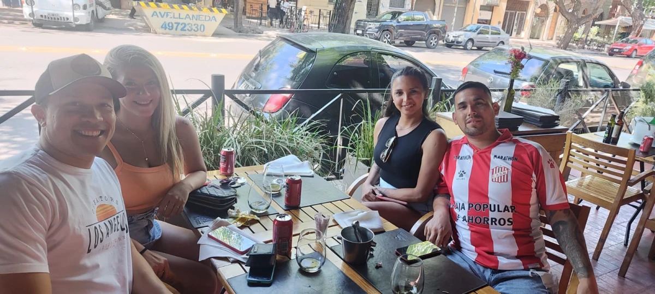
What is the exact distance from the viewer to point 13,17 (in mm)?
13516

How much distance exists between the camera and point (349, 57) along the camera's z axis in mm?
4238

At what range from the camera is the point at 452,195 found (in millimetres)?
2113

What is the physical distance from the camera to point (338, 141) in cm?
393

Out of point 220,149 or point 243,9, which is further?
point 243,9

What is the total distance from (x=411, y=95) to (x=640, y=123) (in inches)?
101

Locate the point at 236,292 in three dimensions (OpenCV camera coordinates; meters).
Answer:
(-0.29, 0.47, 1.33)

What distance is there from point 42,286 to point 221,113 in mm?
2463

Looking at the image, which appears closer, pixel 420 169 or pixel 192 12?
pixel 420 169

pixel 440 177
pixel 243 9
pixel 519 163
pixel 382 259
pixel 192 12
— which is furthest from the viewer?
pixel 243 9

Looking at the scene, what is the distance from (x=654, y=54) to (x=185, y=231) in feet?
29.9

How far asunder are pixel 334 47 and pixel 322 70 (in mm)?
322

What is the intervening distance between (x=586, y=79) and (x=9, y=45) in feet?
37.5

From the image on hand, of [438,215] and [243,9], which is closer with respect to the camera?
[438,215]

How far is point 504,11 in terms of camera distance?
26641 mm

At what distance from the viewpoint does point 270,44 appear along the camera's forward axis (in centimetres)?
456

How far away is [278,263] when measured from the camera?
1.50m

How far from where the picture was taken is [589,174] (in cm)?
359

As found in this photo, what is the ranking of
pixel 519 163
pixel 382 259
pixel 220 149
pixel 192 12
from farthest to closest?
pixel 192 12, pixel 220 149, pixel 519 163, pixel 382 259

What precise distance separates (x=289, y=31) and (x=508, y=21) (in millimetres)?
18281

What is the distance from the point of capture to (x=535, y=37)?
29531mm

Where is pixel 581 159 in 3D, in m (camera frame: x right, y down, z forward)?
(2.11, 0.10, 3.40)

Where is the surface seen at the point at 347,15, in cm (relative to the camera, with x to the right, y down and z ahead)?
(41, -270, 838)
